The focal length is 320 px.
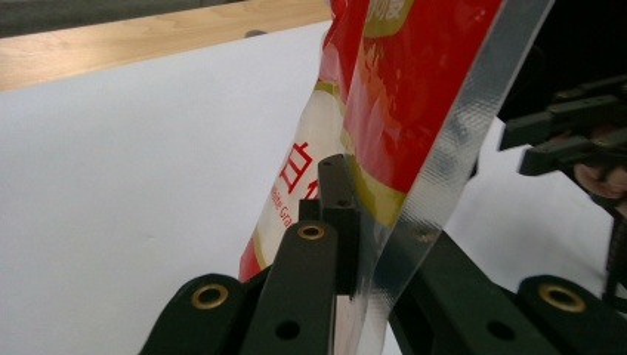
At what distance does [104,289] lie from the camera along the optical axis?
19.7 centimetres

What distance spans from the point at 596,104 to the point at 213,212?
30.2 centimetres

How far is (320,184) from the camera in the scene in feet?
0.313

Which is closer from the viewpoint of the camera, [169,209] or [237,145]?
[169,209]

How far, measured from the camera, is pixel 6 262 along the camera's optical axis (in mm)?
187

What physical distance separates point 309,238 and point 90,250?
0.198m

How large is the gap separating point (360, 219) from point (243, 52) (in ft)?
1.131

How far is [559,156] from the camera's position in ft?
0.732

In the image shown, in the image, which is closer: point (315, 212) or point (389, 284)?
point (389, 284)

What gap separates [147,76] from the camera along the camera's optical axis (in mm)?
302

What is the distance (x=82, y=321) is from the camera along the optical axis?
0.185 meters

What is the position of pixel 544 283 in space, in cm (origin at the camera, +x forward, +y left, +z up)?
(6.0, -4.4, -2.0)

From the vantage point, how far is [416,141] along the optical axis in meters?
0.064

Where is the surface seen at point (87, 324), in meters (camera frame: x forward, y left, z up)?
(0.185, 0.131, -0.085)

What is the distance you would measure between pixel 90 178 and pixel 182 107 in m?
0.102

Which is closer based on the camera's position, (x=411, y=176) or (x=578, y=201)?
(x=411, y=176)

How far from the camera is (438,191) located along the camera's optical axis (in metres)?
0.061

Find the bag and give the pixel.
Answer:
(413, 89)
